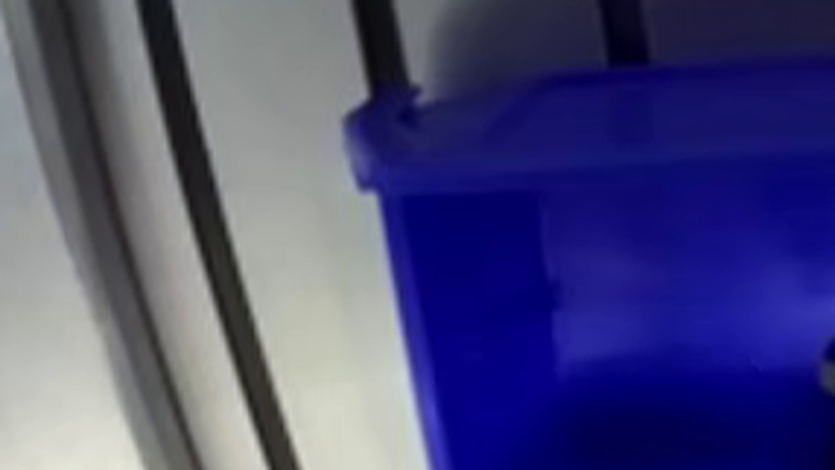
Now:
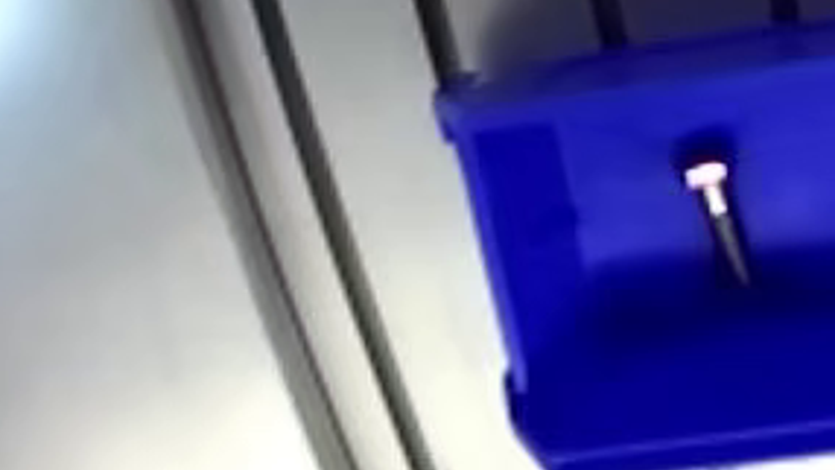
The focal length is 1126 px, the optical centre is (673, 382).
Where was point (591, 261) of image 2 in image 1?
[561, 359]
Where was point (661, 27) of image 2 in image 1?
[698, 40]
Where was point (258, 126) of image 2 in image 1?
[128, 134]
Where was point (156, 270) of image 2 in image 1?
out of view
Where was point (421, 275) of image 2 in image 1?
[335, 356]
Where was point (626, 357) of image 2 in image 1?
out of view
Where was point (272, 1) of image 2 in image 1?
out of view
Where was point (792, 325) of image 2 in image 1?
out of view
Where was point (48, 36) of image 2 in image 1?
out of view
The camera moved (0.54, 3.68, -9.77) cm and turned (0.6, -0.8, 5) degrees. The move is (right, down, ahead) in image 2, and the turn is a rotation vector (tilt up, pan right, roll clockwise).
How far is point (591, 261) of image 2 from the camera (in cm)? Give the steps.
Same point in image 1: (561, 359)
Lens distortion: small
With the camera's turn undone = (561, 359) rotated by (-0.6, 0.8, -5) degrees = (576, 380)
Parallax in y = 380 - 261 = 119 px
Pixels from centre = 380 - 382 = -2 px
Depth = (focal length × move down - pixels from centre × move ahead) / parallax = (1126 × 3.68 - (-2) × (-9.77)) / 119 = (4143.68 - 19.54) / 119 = 4124.14 / 119 = 34.7 cm
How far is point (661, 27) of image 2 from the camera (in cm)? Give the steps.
Same point in image 1: (698, 40)
Lens distortion: too large to triangulate
Depth by eye ≈ 31.3 cm
